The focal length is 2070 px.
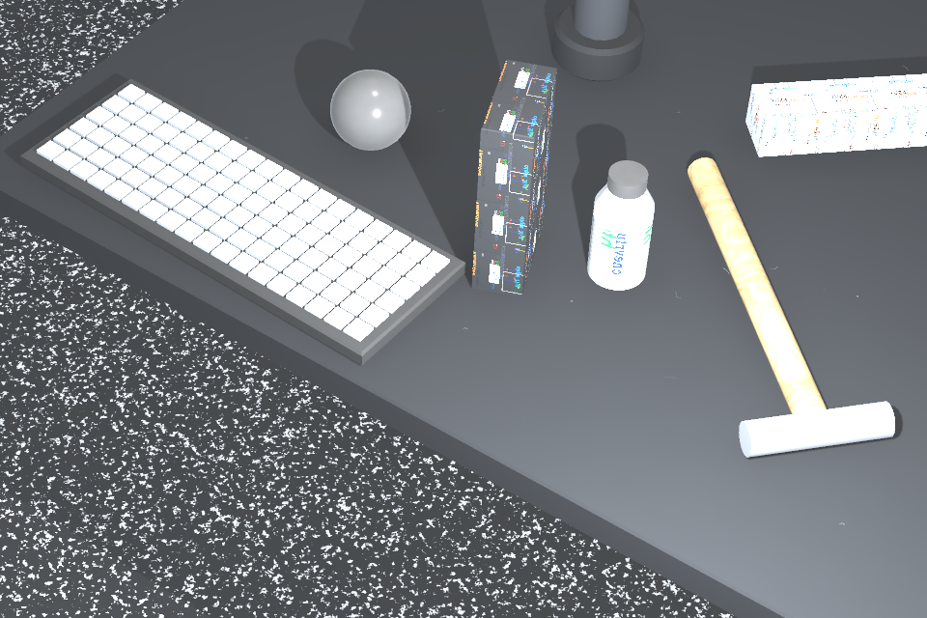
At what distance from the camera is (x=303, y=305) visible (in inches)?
62.05

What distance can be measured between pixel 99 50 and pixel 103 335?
583mm

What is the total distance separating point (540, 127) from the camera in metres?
1.519

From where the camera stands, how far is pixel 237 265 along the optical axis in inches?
63.03

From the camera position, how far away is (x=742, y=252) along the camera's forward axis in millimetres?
1620

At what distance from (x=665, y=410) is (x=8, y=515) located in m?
1.125

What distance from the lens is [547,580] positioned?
237.6cm

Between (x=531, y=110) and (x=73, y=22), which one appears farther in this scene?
(x=73, y=22)

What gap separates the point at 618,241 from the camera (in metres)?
1.585

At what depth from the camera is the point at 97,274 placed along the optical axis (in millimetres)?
2701

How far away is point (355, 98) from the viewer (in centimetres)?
168.2

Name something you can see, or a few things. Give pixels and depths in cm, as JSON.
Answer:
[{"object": "keyboard", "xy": [246, 219], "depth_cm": 163.8}, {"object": "ball", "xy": [370, 109], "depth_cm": 168.0}]

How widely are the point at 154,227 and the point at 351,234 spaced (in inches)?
6.12

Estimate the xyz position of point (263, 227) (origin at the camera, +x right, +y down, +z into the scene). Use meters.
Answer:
(-0.158, -0.064, 1.632)

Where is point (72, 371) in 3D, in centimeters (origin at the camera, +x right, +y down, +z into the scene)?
(-48.6, 7.8, 257.8)

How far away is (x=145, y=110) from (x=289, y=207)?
0.173 metres

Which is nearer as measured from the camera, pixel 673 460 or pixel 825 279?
pixel 673 460

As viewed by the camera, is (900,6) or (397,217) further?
(900,6)
